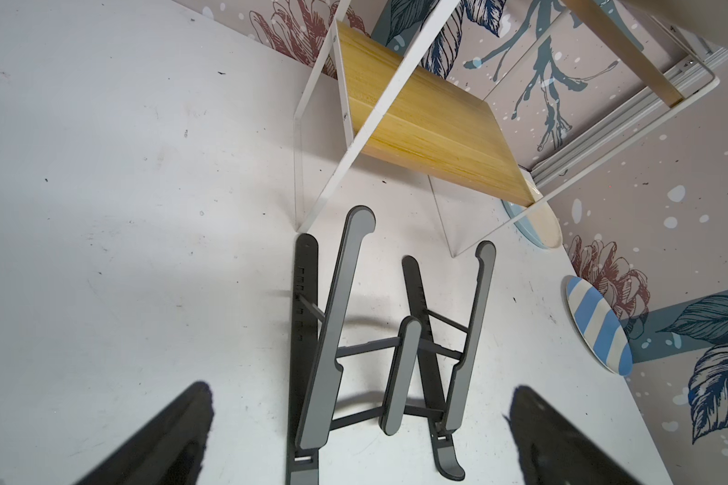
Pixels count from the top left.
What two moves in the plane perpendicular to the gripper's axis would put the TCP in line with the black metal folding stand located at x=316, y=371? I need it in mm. left 41 mm / down 137 mm
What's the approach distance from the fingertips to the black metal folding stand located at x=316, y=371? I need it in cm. 11.9 cm
